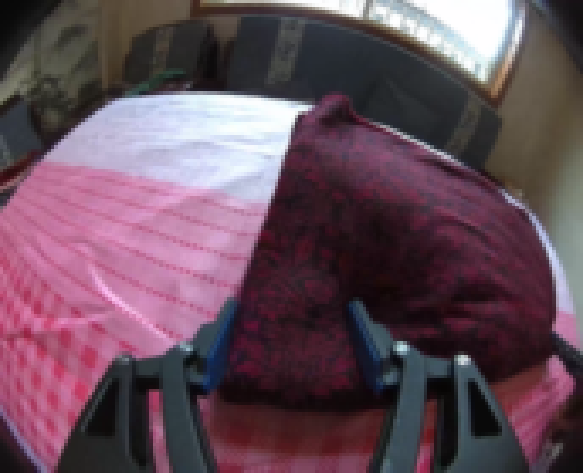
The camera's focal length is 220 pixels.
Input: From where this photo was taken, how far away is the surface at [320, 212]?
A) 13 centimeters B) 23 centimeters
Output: A
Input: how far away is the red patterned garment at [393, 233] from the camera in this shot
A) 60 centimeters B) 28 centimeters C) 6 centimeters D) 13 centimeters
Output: D
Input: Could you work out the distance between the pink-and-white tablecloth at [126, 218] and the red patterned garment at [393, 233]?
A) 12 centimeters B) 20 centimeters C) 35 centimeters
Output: B
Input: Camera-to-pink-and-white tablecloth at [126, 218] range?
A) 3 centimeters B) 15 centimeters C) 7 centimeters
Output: B
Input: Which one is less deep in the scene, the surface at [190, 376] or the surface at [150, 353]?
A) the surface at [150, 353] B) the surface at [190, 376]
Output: B
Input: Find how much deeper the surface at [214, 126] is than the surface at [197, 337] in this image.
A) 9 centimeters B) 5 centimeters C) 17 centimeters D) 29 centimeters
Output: C
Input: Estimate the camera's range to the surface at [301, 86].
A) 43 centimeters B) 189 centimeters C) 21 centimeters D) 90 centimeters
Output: D
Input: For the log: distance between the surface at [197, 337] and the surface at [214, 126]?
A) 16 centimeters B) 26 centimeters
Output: B
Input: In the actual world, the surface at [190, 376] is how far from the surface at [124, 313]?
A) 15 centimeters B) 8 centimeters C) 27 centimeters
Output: B
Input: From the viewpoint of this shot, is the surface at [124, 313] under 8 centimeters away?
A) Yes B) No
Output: B
